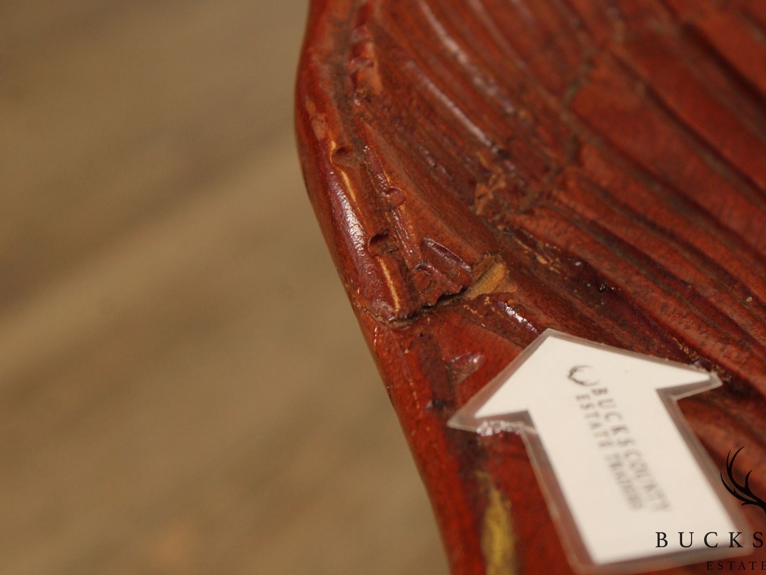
Give your best guess for how wide the laminated plastic tag at (612, 453) is. In cm, please. Reply in plain English.
About 4.6 cm.
The laminated plastic tag at (612, 453) is how far from the camera, in cm? Reply in plain English.
That's 19.6 cm.
